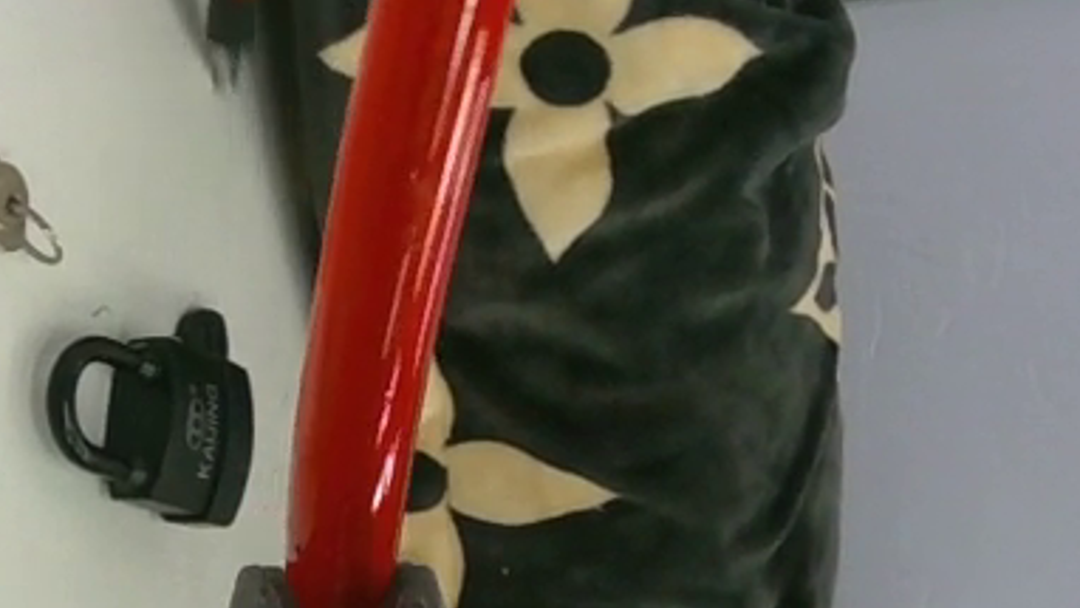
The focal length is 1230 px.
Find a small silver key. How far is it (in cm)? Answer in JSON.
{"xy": [7, 216], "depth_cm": 33.7}
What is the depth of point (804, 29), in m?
0.51
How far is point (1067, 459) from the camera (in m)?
0.81
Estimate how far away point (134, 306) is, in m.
0.40
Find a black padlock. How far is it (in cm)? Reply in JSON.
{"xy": [173, 453], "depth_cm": 37.9}
